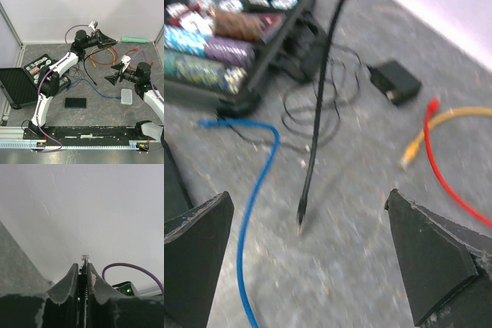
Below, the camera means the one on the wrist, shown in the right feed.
Can u tell how long the small black adapter @ (393, 81) is
[A] 0.038 metres
[B] 0.079 metres
=> B
distance from camera to the small black adapter @ (393, 81)?
[A] 0.320 metres
[B] 0.631 metres
[C] 0.450 metres
=> C
To grasp the small black adapter @ (393, 81), what opening width is needed?
[A] 0.032 metres
[B] 0.051 metres
=> B
